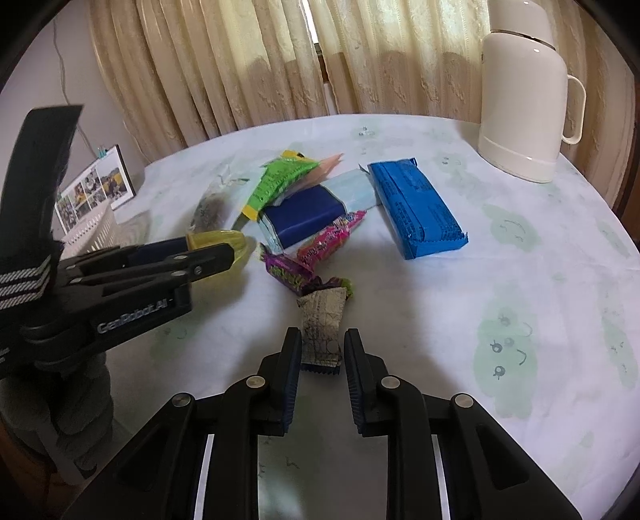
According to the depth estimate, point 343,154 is 30 cm from the camera.
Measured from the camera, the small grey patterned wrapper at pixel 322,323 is 13 cm away.
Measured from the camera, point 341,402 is 11 cm away.
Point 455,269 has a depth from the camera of 15 cm.
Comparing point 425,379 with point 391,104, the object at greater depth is point 391,104.
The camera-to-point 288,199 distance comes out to 22 cm.
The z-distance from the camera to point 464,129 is 30 cm.
